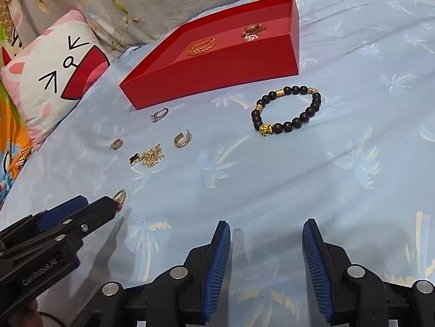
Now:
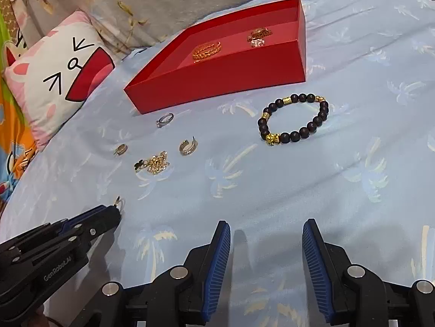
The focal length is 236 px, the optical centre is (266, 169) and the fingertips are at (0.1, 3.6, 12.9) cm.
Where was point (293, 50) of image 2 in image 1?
[286, 44]
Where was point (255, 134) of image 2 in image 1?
[249, 126]
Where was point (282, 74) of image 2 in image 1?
[275, 68]
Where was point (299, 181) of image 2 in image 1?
[292, 169]
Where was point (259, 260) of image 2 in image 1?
[253, 248]
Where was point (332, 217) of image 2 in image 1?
[325, 204]
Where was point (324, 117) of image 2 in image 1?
[316, 108]
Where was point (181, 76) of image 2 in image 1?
[175, 72]
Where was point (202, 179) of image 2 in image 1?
[196, 171]
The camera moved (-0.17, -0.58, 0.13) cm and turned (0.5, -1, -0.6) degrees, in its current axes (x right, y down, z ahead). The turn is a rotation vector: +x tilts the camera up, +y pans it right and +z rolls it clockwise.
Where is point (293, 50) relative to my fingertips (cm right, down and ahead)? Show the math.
Match in image 1: (286, 44)
Lens distortion: too large to triangulate
Estimated depth ≈ 21.1 cm
Right of the camera ≈ 2.7 cm
Down from the camera ≈ -11.8 cm
Offset = (right, down, depth) − fingertips = (2.7, -11.8, 21.1) − (0.1, 3.6, 12.9) = (2.6, -15.4, 8.2) cm
Is that point where the fingertips would close? no
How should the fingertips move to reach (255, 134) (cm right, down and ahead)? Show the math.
Match in image 1: (249, 126)
Lens distortion: small
Without the rotation = (249, 126) rotated by (-0.5, 1, 0.6) degrees = (254, 128)
Parallax in y = 128 − 134 = -6 px, too small to triangulate
Estimated depth ≈ 20.4 cm
Right of the camera = (x − centre x) × depth / focal length = (255 − 266) × 20.4 / 236 = -1.0 cm
Down from the camera = (y − centre y) × depth / focal length = (134 − 169) × 20.4 / 236 = -3.0 cm
Offset = (right, down, depth) − fingertips = (-1.0, -3.0, 20.4) − (0.1, 3.6, 12.9) = (-1.1, -6.6, 7.5) cm
Is that point where the fingertips would close? no
